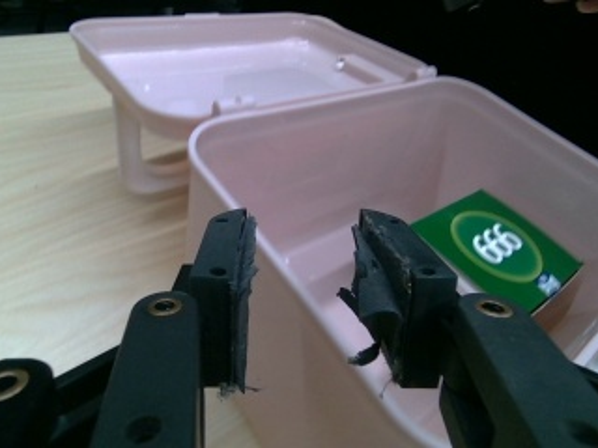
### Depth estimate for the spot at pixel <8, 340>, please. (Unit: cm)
Roughly 20.8 centimeters.

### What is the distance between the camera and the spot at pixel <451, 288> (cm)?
Roughly 7.7 centimeters.

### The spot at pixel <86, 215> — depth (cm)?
Roughly 27.9 centimeters.

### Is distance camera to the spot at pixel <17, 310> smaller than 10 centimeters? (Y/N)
N.

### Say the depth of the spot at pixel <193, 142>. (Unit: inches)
Roughly 6.5 inches.

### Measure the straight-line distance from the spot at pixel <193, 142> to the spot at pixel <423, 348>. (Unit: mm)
Roughly 123 millimeters.

